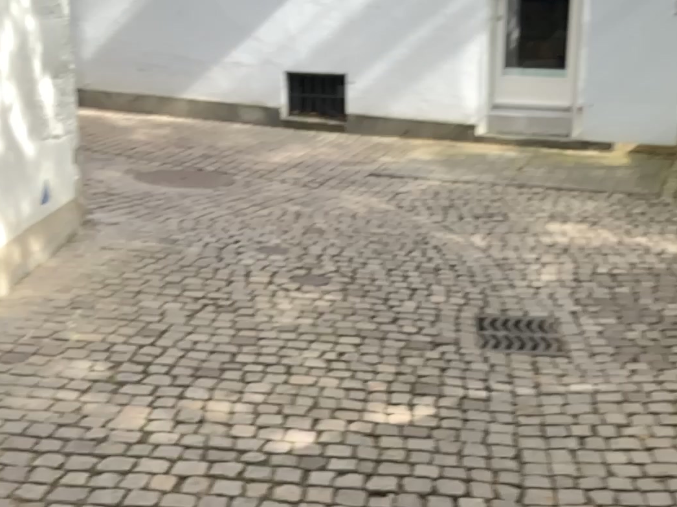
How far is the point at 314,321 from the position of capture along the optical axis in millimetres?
4509

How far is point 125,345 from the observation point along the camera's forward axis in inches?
163

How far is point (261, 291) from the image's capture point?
192 inches

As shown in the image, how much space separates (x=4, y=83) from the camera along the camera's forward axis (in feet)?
15.7

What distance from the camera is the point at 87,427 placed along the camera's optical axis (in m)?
3.36

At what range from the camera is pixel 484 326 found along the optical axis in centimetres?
454

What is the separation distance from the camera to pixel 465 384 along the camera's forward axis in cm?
385

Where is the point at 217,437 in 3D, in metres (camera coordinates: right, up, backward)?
(-0.39, -0.59, -3.33)

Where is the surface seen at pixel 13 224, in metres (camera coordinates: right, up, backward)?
(-1.51, 0.13, -4.97)

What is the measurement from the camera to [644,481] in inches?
121

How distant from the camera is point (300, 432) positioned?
11.1 feet
